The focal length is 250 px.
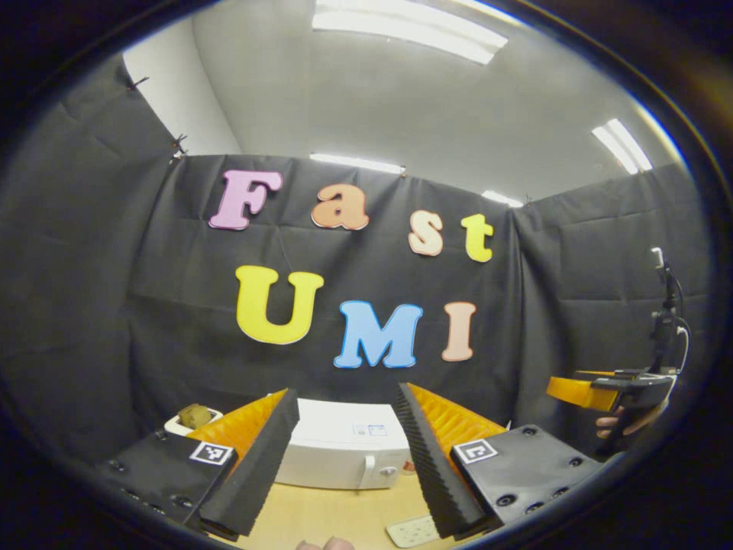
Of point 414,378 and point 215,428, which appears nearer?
point 215,428

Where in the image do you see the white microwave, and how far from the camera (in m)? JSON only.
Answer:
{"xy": [337, 451], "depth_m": 0.438}

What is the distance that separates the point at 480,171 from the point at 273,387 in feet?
10.268

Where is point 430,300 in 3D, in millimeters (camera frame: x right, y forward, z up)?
(292, 1078, -130)

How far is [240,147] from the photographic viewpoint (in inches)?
96.79

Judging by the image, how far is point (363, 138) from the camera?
232.9 centimetres

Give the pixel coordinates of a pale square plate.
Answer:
[412, 529]

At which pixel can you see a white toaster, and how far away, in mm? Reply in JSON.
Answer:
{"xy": [188, 418], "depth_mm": 446}

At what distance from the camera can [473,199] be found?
1.240 m

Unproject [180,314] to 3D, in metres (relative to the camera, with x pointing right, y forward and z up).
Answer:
(-0.730, 0.747, -0.174)

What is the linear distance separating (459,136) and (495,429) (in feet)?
8.985

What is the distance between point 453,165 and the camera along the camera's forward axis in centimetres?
254.0

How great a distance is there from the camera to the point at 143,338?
2.127 ft

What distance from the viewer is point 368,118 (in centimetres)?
199.0

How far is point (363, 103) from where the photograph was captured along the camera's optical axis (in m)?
1.770

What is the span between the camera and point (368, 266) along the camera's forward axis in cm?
102.8

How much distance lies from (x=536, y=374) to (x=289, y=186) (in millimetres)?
1519

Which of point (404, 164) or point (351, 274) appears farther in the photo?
point (404, 164)

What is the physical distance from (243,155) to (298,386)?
1.280 metres

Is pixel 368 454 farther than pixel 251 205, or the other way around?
pixel 251 205

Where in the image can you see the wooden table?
[330, 513]
